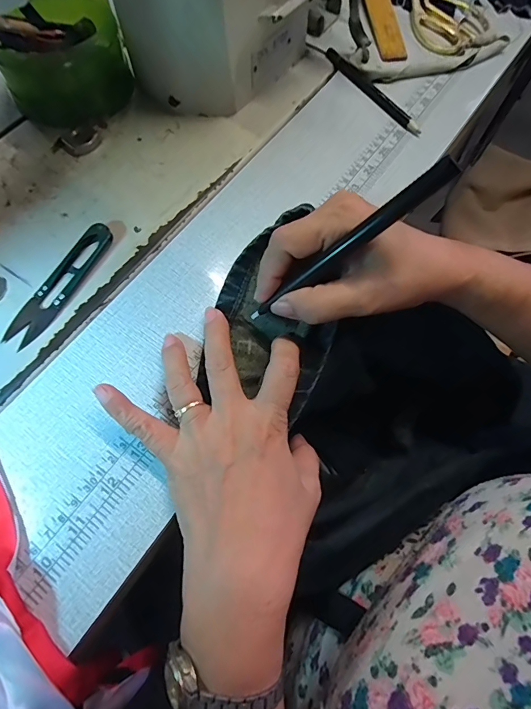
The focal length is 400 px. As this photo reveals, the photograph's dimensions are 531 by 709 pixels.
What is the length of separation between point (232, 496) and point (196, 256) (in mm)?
175

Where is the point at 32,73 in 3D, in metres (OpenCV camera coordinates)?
(-0.176, -0.212, 0.298)

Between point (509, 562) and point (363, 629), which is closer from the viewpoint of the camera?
point (509, 562)

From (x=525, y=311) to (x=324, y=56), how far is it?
306 mm

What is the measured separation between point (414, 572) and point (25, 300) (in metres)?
0.300

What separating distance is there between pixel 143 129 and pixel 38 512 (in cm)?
30.1

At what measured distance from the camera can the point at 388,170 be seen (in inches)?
13.02

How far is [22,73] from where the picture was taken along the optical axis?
299 millimetres

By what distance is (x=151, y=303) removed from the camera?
0.276 meters

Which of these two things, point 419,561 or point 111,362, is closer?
point 419,561

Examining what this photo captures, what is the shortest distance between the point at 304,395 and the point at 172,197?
0.620 feet

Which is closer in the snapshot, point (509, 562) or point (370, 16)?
point (509, 562)

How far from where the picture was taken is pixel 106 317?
0.271m

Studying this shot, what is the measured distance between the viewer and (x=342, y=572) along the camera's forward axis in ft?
1.094

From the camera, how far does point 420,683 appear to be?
0.572 ft

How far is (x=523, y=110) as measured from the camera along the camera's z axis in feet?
5.264

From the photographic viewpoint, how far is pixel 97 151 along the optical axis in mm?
324

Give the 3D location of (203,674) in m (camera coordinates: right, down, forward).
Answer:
(-0.028, 0.143, 0.178)

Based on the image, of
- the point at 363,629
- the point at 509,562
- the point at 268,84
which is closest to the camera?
the point at 509,562

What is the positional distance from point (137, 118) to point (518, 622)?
1.381ft

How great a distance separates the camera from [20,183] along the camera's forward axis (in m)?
0.309

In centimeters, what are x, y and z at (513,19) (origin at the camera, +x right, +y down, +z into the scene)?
(25.5, -34.5, 40.8)

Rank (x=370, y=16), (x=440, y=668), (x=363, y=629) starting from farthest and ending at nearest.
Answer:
(x=370, y=16), (x=363, y=629), (x=440, y=668)
